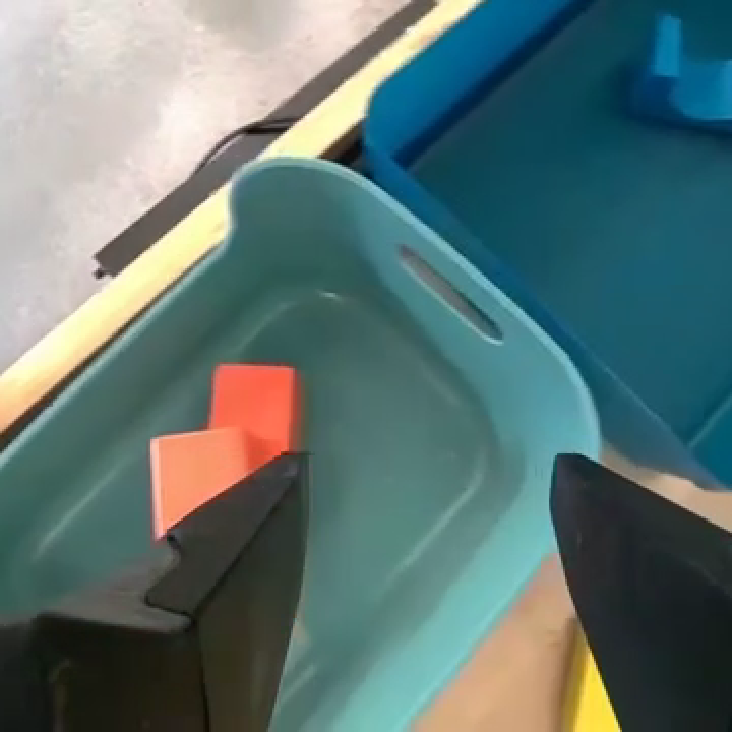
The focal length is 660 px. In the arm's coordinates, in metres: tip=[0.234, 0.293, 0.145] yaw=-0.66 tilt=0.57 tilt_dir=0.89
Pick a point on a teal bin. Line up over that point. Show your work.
Teal bin: at (511, 397)
Spot straight below the gripper: (404, 506)
Gap right in the picture ≈ 0.037 m
Gap up in the picture ≈ 0.037 m
Picture right, in the arm's axes = (cos(yaw), sin(yaw)) = (cos(-0.66), sin(-0.66)) = (0.790, -0.613)
Picture up, in the arm's axes = (-sin(yaw), cos(yaw)) = (0.613, 0.790)
Move = gap right × picture right + gap up × picture up = 0.037 × (0.790, -0.613) + 0.037 × (0.613, 0.790) = (0.052, 0.007) m
Goal = tip + move = (0.234, 0.293) + (0.052, 0.007) = (0.286, 0.300) m
Distance to move = √(0.052² + 0.007²) = 0.052 m
Already lined up (within 0.02 m)? 0.052 ≥ 0.02, so no
